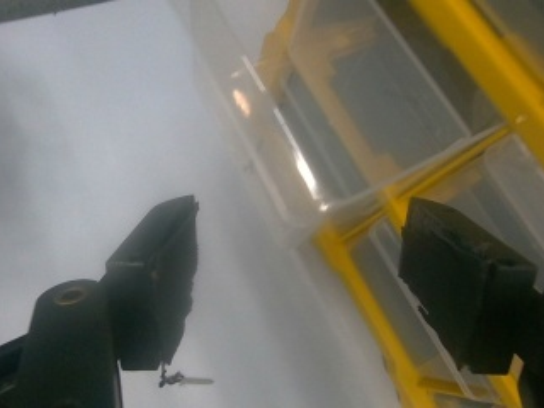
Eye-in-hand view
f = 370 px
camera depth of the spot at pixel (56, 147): 12.1 inches
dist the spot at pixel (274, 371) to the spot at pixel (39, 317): 9.9 inches
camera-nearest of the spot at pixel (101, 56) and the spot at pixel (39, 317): the spot at pixel (39, 317)
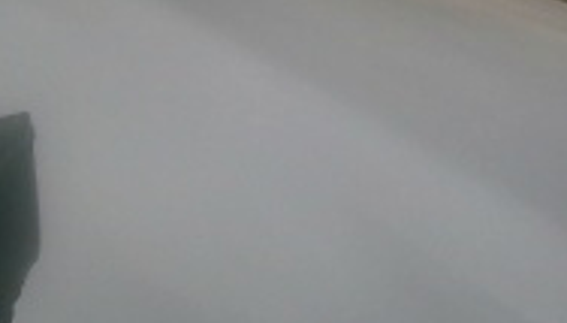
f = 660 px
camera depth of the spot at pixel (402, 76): 10.1 inches
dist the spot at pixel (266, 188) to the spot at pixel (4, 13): 5.9 inches
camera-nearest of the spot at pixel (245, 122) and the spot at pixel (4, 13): the spot at pixel (245, 122)
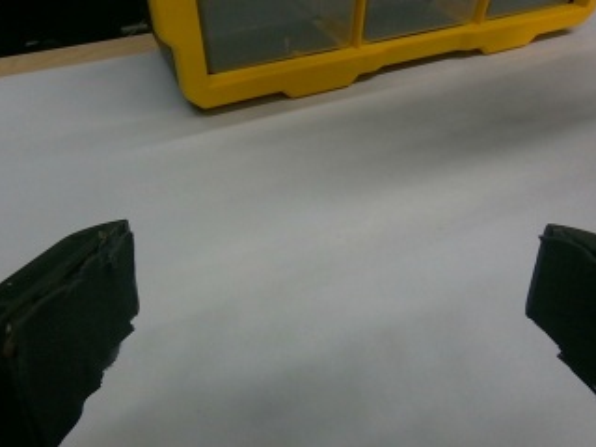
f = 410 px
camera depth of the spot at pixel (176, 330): 6.8 inches
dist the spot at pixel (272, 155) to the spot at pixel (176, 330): 5.0 inches
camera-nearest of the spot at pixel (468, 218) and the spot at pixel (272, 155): the spot at pixel (468, 218)
